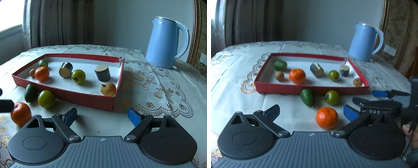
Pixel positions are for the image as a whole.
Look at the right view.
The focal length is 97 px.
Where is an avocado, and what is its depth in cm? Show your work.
Position in the image: (307, 97)
Opposite edges: (303, 89), (312, 107)
Span in the image = √((312 − 303)² + (107 − 89)²) = 20 px
True span ≈ 4.3 cm
Depth = focal length × true span ÷ span in the image = 97 × 4.3 ÷ 20 = 20.9 cm
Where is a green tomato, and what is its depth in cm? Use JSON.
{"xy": [333, 75], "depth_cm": 27.7}
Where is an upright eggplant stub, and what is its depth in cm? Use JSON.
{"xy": [344, 70], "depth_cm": 30.7}
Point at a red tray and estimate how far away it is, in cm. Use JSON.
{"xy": [312, 89], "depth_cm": 21.6}
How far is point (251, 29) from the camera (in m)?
0.683
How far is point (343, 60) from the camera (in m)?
0.394
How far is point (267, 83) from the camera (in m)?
0.198
